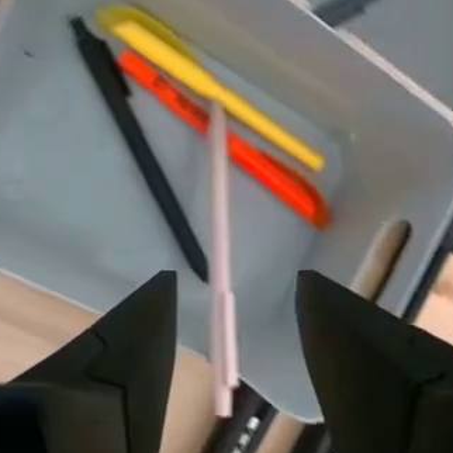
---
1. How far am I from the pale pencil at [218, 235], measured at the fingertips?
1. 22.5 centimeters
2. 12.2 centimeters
2.
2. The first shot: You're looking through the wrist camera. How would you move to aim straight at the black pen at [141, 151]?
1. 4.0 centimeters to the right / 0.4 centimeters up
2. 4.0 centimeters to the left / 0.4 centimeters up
2.
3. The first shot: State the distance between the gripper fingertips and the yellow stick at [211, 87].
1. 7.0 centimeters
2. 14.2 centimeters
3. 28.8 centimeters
2.
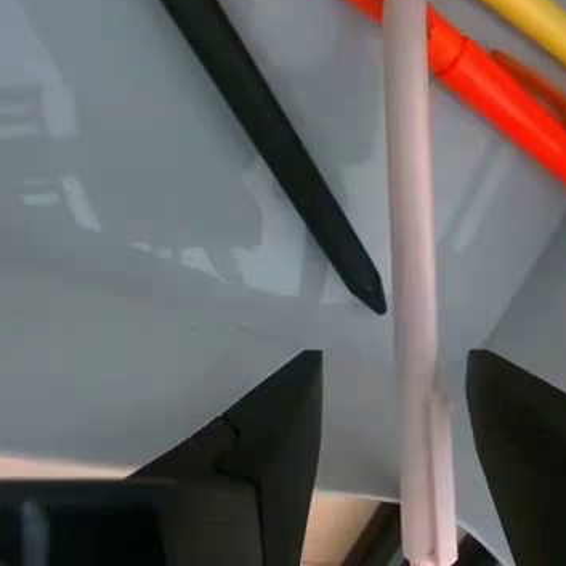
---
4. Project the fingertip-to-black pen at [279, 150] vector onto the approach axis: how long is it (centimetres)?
3.0 centimeters.
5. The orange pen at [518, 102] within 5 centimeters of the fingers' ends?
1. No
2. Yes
1.
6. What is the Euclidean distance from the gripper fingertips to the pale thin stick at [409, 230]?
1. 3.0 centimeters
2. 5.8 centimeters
1.
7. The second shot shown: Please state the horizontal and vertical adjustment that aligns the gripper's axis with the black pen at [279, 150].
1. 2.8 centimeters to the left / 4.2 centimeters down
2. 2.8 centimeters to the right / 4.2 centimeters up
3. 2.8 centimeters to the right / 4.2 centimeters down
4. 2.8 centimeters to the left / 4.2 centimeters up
4.
